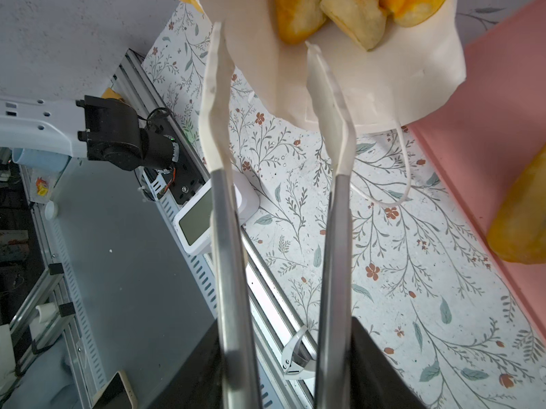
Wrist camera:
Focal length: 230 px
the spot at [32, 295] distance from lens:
666 mm.
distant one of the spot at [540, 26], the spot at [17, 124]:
The spot at [17, 124].
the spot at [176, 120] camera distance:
481 mm.
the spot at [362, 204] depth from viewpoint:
298 mm.
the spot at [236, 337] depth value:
75 mm.
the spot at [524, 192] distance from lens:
191 mm.
